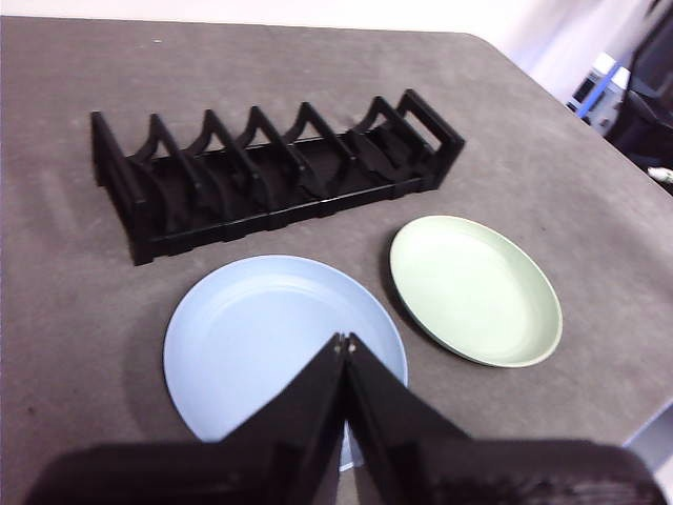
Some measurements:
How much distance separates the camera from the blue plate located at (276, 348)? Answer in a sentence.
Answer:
From the look of it, the blue plate located at (276, 348) is 41.5 cm from the camera.
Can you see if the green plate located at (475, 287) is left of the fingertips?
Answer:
No
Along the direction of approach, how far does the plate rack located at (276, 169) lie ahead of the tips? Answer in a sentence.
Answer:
The forward distance from the fingertips along the approach axis to the plate rack located at (276, 169) is 41.1 cm.
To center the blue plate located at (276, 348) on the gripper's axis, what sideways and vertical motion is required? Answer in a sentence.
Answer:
Aligning the claw with the blue plate located at (276, 348) in the gripper's own frame takes 6.0 cm left and 15.2 cm down.
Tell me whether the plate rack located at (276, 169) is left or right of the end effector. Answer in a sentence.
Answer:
Relative to the end effector, the plate rack located at (276, 169) falls on the left.
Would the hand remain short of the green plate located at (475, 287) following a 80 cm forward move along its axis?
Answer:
No
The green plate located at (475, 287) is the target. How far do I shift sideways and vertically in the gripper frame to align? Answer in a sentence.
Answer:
The alignment correction needed for the green plate located at (475, 287) in gripper coordinates is 14.9 cm right and 15.4 cm down.
